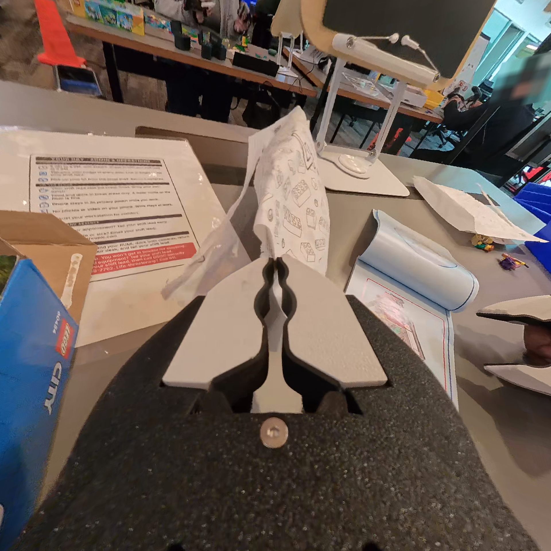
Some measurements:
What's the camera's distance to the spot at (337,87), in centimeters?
38.2 centimeters
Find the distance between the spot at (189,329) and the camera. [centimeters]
8.0 centimeters
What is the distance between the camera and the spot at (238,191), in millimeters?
312 millimeters
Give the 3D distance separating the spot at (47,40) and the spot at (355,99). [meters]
2.761 meters
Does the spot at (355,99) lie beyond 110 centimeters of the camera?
Yes
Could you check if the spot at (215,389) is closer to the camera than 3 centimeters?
No
